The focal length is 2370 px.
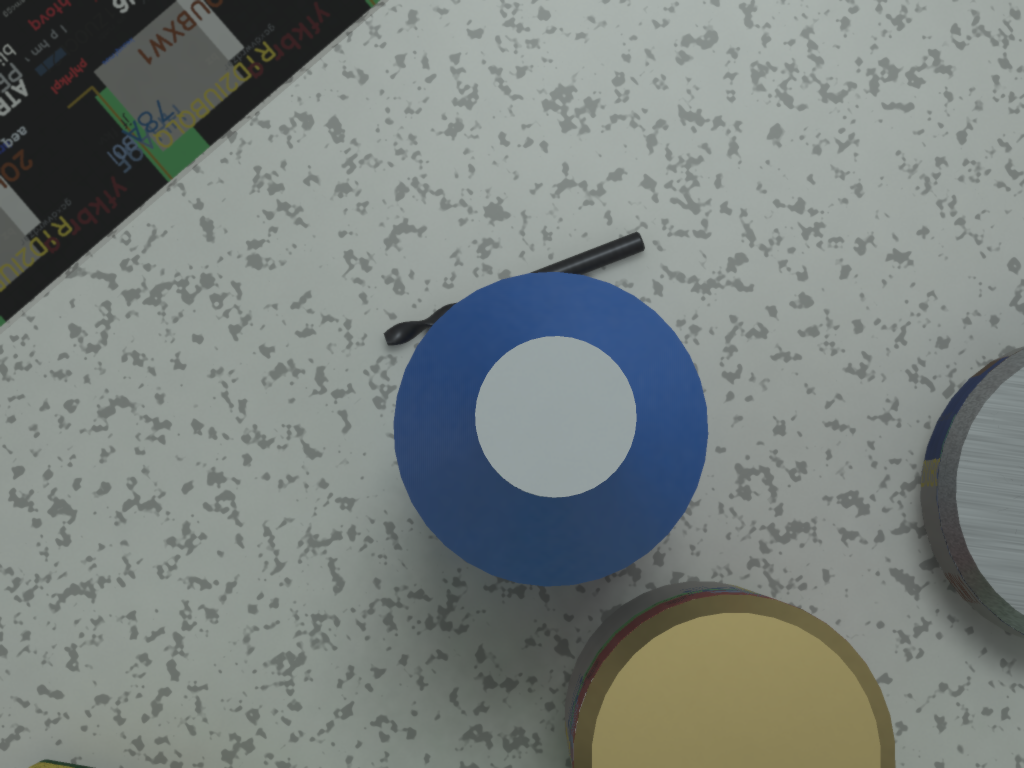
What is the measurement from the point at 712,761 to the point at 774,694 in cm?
2.1

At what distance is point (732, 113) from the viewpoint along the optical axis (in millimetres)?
658

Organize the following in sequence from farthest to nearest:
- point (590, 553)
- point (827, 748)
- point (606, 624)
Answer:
1. point (606, 624)
2. point (827, 748)
3. point (590, 553)

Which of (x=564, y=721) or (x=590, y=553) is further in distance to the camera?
(x=564, y=721)

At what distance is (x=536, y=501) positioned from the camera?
0.47 metres

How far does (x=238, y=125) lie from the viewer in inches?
25.96

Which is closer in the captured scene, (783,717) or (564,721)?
(783,717)

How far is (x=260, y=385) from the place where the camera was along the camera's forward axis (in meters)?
0.65

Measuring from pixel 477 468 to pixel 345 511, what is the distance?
18.7cm

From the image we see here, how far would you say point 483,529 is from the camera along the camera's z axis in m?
0.49

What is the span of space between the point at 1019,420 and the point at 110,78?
3.546 ft

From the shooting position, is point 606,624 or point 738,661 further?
point 606,624

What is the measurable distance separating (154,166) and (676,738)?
1.11m

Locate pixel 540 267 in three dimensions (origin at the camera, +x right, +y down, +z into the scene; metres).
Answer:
(0.008, -0.032, 0.656)

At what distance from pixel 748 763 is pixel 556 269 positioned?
167 millimetres

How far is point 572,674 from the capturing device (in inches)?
25.18

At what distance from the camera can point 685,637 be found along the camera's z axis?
1.774 ft

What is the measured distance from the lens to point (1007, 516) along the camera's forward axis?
0.62m

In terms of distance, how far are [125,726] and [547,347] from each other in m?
0.26

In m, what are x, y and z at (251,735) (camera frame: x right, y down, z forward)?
(-0.071, 0.096, 0.649)

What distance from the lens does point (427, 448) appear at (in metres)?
0.49

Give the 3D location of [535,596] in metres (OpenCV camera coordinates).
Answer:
(0.006, 0.058, 0.651)

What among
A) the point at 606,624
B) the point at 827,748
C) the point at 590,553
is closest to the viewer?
the point at 590,553
